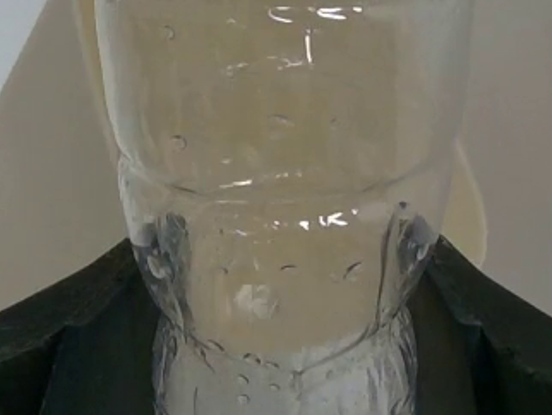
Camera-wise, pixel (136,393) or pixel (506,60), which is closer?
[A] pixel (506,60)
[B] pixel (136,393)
[B] pixel (136,393)
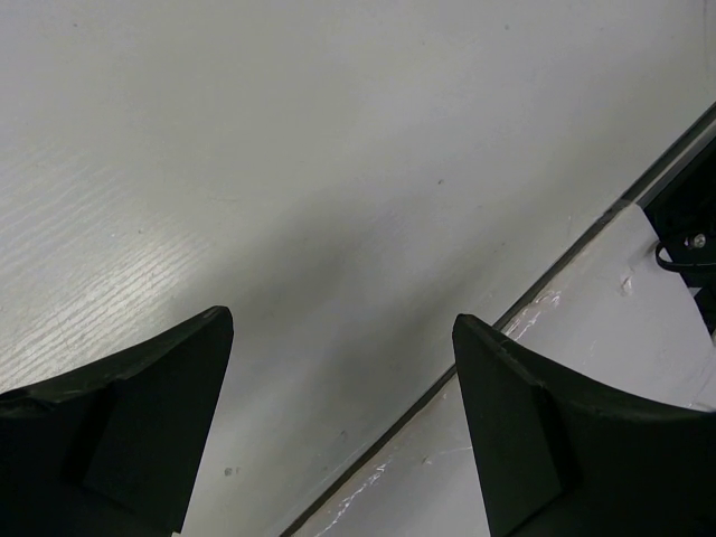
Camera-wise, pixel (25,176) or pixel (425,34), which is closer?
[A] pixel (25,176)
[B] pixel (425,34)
[A] pixel (25,176)
